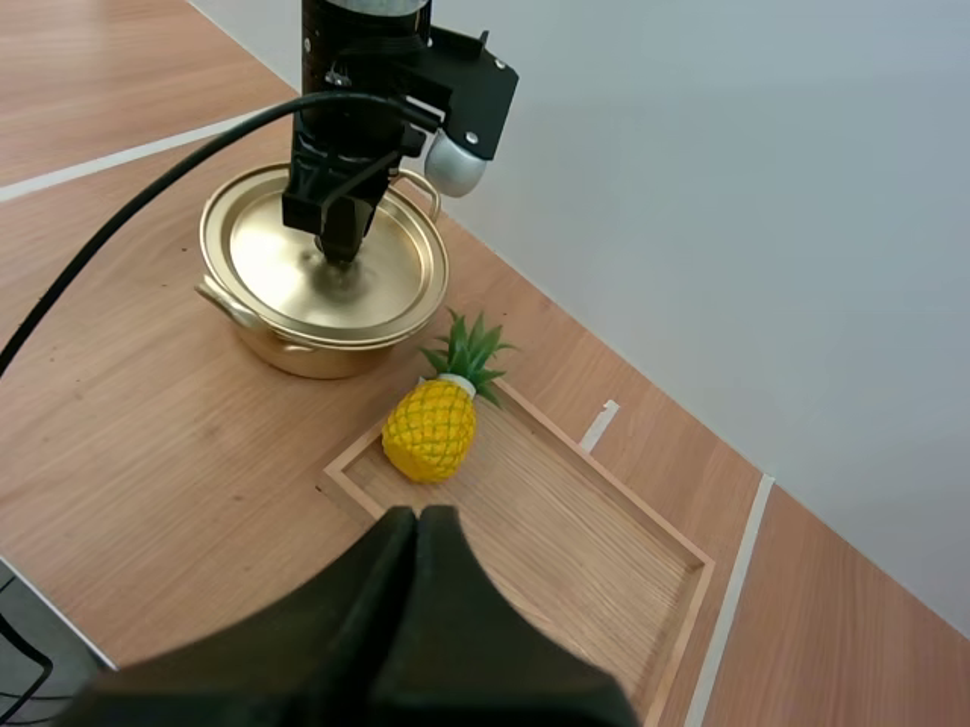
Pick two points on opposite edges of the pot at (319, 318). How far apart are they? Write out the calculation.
Real size ≈ 16.5 cm
Edge pixels: (206, 266), (447, 278)
Size in the image = √((447 - 206)² + (278 - 266)²) = 241 px
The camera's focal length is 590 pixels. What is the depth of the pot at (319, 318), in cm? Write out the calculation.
Distance from the camera = focal length × real size / size in the image = 590 × 16.5 / 241 = 40.4 cm
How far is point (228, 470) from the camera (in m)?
0.372
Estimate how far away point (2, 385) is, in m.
0.347
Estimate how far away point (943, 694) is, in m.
0.495
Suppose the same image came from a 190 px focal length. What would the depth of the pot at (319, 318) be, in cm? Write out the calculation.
Distance from the camera = focal length × real size / size in the image = 190 × 16.5 / 241 = 13.0 cm
